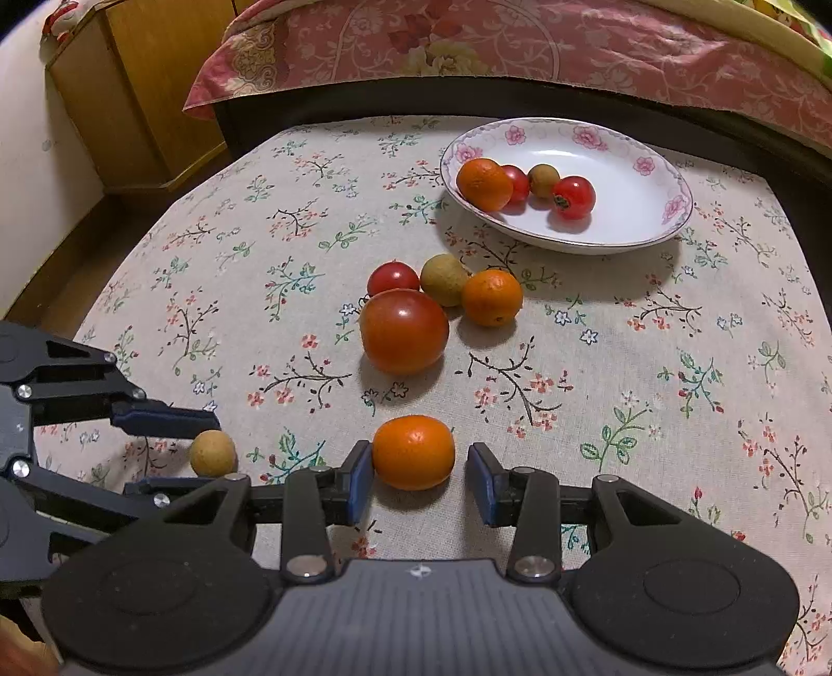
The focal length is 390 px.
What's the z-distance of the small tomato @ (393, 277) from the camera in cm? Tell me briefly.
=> Approximately 20.0 centimetres.
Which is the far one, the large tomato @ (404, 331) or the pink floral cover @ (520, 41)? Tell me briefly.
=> Farther: the pink floral cover
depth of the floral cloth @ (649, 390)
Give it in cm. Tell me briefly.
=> Somewhere near 16.7 centimetres.
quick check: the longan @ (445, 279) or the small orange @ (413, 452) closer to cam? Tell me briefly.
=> Looks like the small orange.
